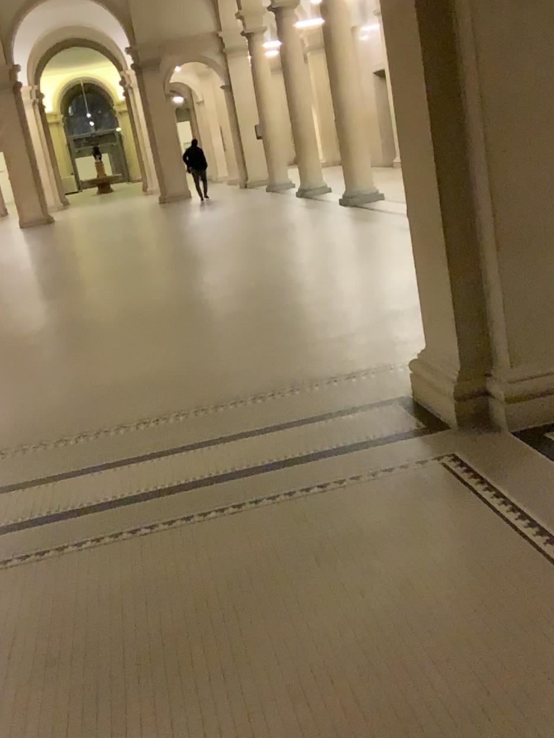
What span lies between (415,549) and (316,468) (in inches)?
42.3

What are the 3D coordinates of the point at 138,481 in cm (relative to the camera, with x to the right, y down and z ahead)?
(-70, 57, 478)

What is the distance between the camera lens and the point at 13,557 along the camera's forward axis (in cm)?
415

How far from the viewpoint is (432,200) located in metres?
4.66

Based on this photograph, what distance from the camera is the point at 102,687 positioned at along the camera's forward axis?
3.01 m

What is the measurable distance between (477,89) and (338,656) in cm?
270

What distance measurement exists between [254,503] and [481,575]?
1.32m

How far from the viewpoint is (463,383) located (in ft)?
15.6

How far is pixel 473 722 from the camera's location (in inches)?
99.0

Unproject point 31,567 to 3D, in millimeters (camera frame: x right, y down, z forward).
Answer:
(-1039, 836, 4035)

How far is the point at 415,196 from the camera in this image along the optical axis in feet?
15.4

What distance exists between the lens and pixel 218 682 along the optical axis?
2932mm

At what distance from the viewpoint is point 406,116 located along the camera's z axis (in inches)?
179

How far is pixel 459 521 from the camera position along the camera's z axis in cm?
373

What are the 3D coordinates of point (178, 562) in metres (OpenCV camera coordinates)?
(-0.40, 0.78, 3.83)
